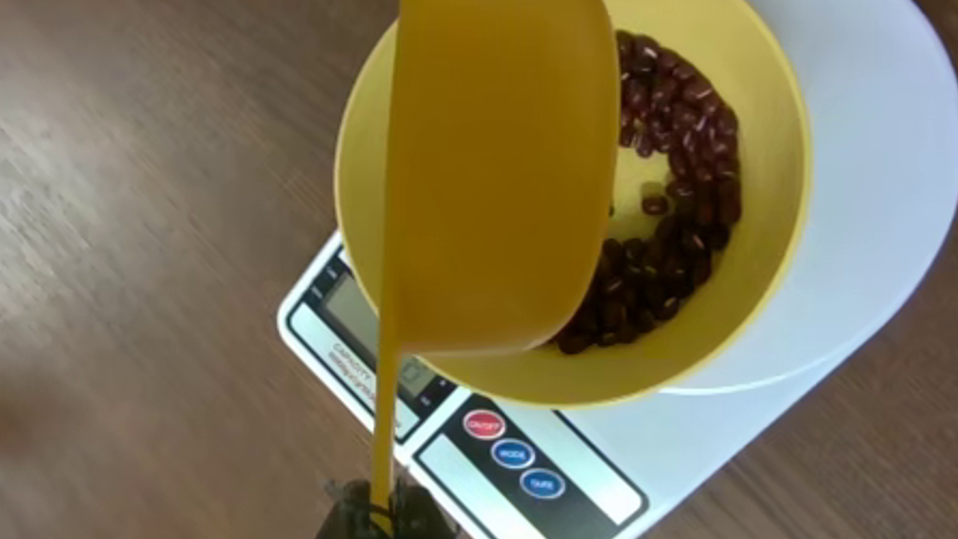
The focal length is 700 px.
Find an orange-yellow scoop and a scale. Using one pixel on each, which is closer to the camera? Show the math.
Orange-yellow scoop: pixel (503, 71), depth ≈ 9.4 cm
Scale: pixel (557, 482), depth ≈ 24.4 cm
Depths: 9.4 < 24.4
Answer: orange-yellow scoop
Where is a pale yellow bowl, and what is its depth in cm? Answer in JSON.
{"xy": [671, 3], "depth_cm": 18.2}
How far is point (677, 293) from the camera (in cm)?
20.1
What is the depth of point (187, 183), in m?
0.313
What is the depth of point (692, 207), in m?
0.203
